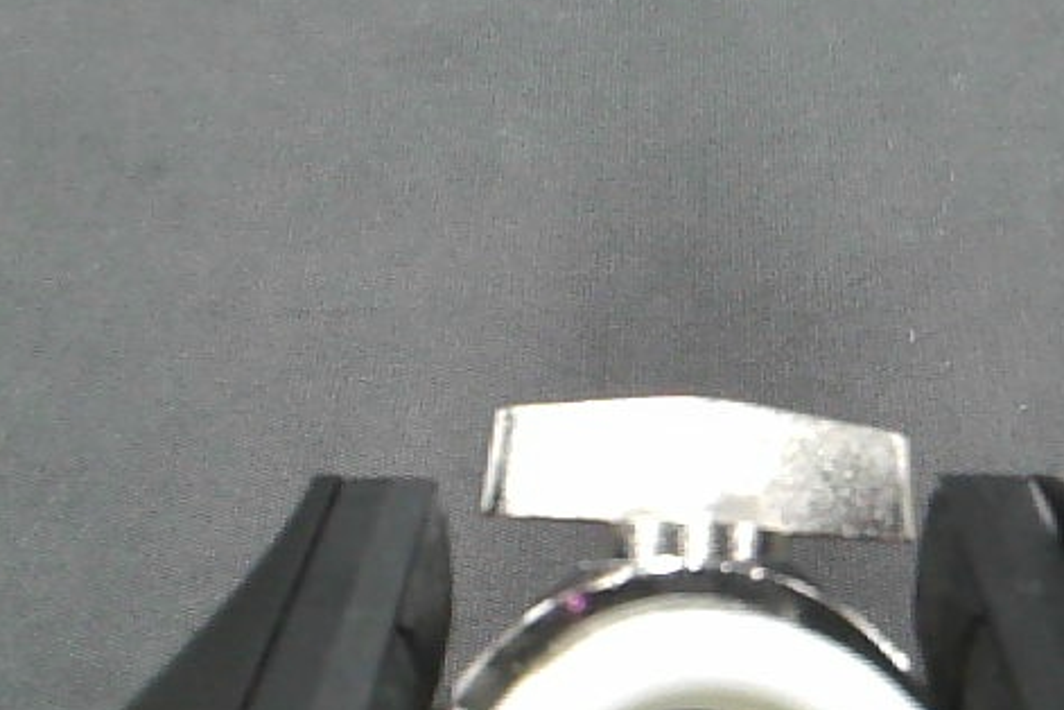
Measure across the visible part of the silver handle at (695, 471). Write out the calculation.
Real span: about 1.7 cm
Opposite edges: (695, 396), (695, 559)
Apparent span = 559 - 396 = 163 px
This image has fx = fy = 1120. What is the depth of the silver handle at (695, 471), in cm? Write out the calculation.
Distance = focal length * real span / apparent span = 1120 * 1.7 / 163 = 11.7 cm
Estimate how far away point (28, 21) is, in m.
0.494
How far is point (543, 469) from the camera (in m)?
0.116
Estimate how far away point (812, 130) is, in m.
0.456
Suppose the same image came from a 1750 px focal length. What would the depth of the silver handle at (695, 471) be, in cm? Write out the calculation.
Distance = focal length * real span / apparent span = 1750 * 1.7 / 163 = 18.3 cm
